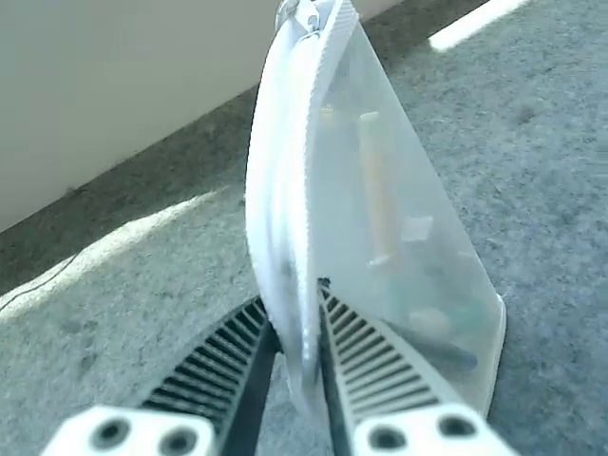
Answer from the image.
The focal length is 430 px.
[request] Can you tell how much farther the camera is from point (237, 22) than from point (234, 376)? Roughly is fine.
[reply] 348 millimeters
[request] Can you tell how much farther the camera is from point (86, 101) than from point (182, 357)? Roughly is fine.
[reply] 340 millimeters
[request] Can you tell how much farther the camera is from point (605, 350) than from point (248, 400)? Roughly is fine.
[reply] 146 millimeters
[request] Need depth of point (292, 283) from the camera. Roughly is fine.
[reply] 112 millimeters
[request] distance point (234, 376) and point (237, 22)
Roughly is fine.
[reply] 427 millimeters
